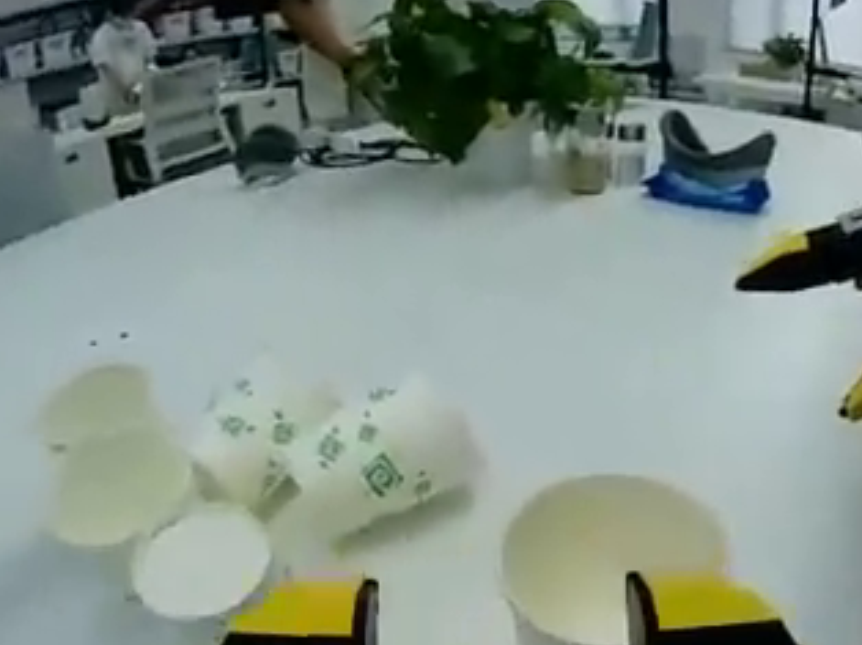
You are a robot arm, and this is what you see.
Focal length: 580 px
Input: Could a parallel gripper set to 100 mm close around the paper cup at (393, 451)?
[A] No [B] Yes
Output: B
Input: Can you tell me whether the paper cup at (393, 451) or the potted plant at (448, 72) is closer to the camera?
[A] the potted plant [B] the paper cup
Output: B
